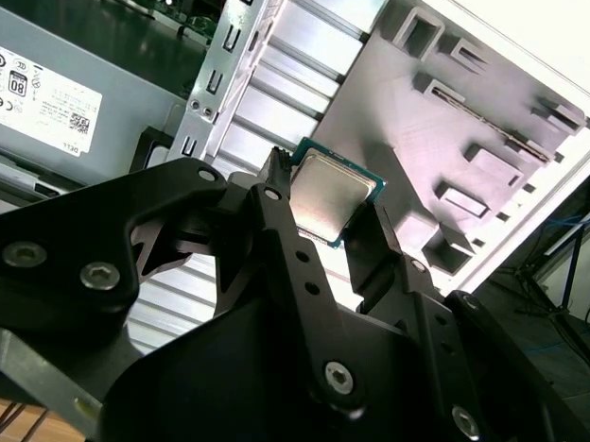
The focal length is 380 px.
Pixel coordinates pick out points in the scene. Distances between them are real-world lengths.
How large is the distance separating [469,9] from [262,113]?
0.199m

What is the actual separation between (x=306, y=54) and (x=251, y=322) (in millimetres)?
309

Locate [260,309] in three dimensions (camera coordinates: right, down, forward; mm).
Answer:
(-7, 19, 79)

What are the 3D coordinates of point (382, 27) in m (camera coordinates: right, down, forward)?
(0.075, -0.165, 0.317)

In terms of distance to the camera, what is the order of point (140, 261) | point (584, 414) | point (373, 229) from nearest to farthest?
point (140, 261) < point (373, 229) < point (584, 414)

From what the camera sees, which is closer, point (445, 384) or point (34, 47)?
point (445, 384)

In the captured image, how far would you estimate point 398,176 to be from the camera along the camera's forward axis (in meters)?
0.310

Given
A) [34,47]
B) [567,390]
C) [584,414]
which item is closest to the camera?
[34,47]

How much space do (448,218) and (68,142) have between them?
360 millimetres

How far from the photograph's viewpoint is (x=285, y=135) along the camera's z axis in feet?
1.222

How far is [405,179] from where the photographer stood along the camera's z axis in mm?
300

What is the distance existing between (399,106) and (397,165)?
0.063m

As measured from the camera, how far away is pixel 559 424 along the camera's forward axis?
0.083 m

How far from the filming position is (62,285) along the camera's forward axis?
2.44 inches

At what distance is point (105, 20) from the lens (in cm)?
29.6

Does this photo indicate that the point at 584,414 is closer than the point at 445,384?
No

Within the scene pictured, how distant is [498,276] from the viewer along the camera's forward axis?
4.635ft

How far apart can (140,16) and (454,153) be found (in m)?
0.312

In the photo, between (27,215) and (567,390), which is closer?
(27,215)

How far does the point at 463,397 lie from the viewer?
0.074 metres

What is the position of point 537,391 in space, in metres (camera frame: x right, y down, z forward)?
(0.059, 0.041, 0.090)

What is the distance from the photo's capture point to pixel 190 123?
194 millimetres

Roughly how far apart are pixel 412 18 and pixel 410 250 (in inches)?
6.90
